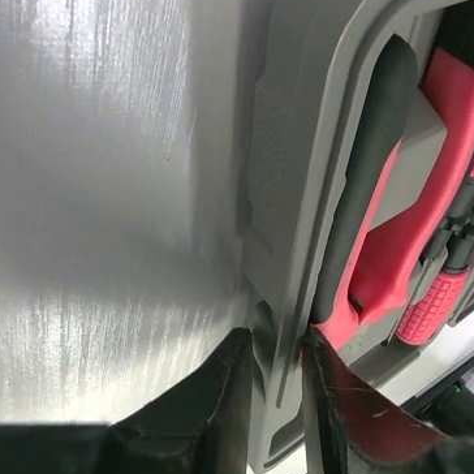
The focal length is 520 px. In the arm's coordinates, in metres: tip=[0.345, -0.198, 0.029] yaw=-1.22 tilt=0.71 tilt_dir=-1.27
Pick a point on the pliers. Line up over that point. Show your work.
Pliers: pixel (451, 168)
Spot straight below the gripper: (252, 308)
Error right in the picture ~ 0.043 m
Error up in the picture ~ 0.046 m
Picture right, in the arm's axes = (cos(yaw), sin(yaw)) = (cos(-1.22), sin(-1.22)) = (0.344, -0.939)
Picture up, in the arm's axes = (-sin(yaw), cos(yaw)) = (0.939, 0.344)
Move = error right * picture right + error up * picture up = 0.043 * (0.344, -0.939) + 0.046 * (0.939, 0.344) = (0.058, -0.025) m
Target = tip + move = (0.345, -0.198) + (0.058, -0.025) = (0.403, -0.223) m
Length of the move = sqrt(0.058**2 + (-0.025)**2) = 0.063 m
Already lined up (within 0.02 m)? 0.063 >= 0.02, so no
